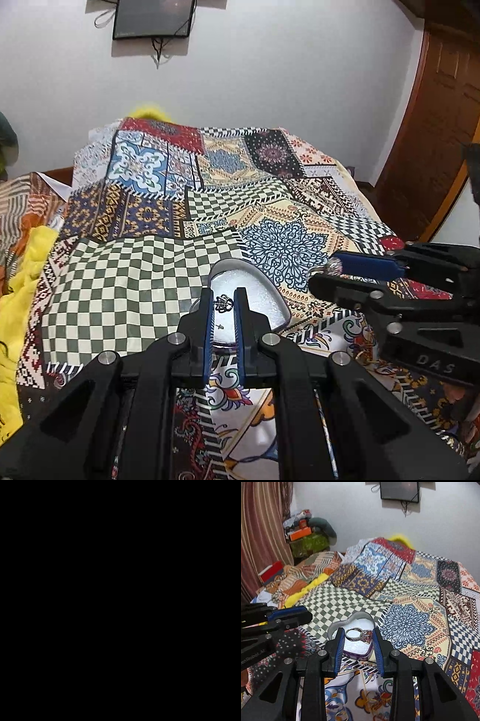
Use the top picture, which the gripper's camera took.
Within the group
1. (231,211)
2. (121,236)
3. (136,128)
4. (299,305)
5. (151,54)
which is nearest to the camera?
(299,305)

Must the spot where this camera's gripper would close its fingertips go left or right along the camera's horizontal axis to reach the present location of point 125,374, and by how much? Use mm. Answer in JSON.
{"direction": "left", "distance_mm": 28}

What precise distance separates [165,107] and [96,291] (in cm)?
120.8

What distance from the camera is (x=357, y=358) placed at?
7.01 inches

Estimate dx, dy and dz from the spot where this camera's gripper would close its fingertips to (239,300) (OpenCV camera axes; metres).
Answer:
(0.009, -0.005, -0.024)

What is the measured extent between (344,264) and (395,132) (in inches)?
86.69

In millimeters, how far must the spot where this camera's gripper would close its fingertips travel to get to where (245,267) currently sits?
121

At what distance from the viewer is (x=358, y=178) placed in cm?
196.0

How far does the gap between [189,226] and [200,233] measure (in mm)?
28

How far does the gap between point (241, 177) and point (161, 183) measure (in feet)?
0.651

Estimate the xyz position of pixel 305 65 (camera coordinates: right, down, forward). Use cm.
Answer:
(43.4, -110.0, 107.6)

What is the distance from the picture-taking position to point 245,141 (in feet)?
2.257

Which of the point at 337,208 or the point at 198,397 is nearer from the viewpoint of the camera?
the point at 198,397

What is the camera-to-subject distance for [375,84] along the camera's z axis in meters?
1.242

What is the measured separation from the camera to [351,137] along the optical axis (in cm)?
158.2

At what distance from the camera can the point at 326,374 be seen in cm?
6.4

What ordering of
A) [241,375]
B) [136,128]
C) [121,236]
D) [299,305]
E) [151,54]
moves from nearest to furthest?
[241,375]
[299,305]
[121,236]
[136,128]
[151,54]

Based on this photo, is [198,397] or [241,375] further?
[198,397]

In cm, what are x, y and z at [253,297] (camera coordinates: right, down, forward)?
(1.4, 5.9, 23.0)

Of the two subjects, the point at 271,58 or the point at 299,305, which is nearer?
the point at 299,305

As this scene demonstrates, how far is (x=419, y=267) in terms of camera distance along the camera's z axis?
121 millimetres

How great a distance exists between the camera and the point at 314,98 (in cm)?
126.8

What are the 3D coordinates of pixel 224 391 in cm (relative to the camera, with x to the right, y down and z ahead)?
(-1.2, 14.1, 17.7)

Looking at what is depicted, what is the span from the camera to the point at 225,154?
24.70 inches

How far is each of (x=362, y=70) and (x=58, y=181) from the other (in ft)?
6.454

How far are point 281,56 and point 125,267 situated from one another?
142.2cm

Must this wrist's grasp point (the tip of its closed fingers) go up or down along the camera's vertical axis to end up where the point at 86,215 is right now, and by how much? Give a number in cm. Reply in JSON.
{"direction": "up", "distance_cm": 7.6}
